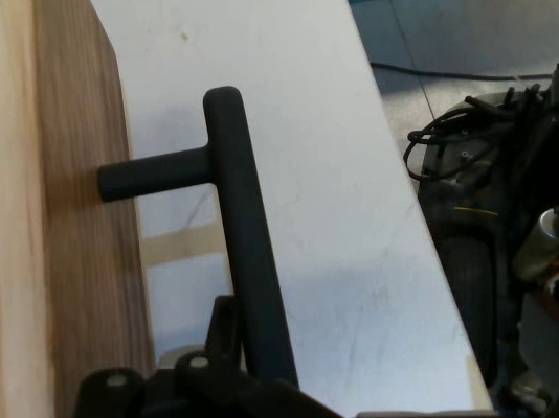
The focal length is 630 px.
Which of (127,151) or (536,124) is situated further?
(536,124)

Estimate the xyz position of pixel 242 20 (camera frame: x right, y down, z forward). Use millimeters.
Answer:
(-19, -97, 324)

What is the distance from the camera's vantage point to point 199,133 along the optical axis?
0.986 feet

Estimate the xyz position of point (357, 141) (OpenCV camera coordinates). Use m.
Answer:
(0.036, -0.031, 0.292)

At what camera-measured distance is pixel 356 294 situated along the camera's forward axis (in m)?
0.265

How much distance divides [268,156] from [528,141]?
443mm

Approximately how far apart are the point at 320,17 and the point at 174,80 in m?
0.081

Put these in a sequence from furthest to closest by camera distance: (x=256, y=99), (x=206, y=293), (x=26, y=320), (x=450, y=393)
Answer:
(x=256, y=99) > (x=206, y=293) > (x=450, y=393) > (x=26, y=320)

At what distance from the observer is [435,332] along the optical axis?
25.7 centimetres

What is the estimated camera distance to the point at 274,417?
0.105 meters

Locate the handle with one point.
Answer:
(247, 254)

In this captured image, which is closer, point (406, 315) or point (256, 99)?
point (406, 315)

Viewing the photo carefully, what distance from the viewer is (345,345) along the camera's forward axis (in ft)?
0.844

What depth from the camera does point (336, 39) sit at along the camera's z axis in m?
0.315

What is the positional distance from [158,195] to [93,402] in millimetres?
181

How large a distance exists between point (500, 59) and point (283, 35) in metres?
0.715

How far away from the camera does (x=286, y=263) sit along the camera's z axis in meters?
0.273

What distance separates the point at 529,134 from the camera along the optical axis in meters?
0.660
